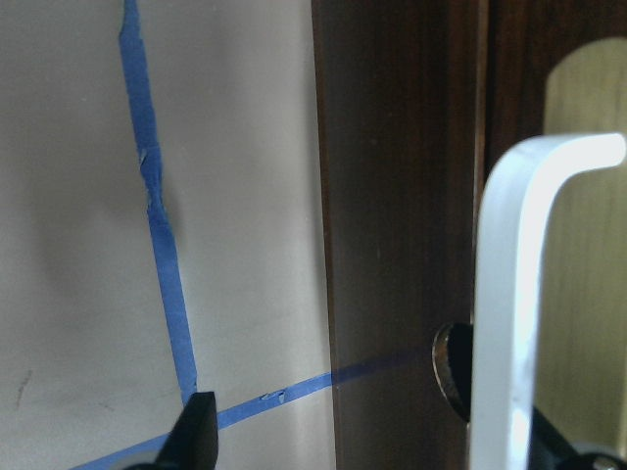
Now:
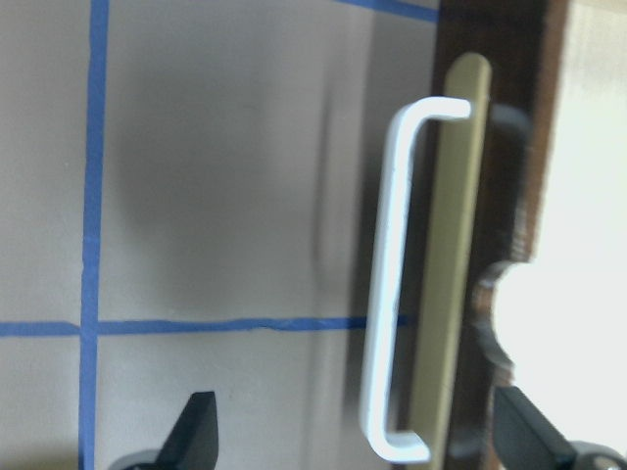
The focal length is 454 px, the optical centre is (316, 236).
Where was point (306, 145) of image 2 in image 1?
out of view
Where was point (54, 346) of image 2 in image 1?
out of view
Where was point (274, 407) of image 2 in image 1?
out of view
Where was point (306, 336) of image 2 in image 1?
out of view
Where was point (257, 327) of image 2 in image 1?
out of view
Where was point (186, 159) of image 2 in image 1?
out of view
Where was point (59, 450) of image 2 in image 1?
out of view
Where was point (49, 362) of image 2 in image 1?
out of view
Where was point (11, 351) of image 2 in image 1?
out of view
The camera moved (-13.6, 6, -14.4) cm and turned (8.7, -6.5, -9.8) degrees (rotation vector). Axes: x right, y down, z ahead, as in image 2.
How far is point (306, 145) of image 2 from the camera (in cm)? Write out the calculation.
Match in image 1: out of view, so can't triangulate
Depth ≈ 32.9 cm
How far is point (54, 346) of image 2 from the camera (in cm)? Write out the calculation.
Match in image 1: out of view, so can't triangulate
Depth ≈ 29.2 cm
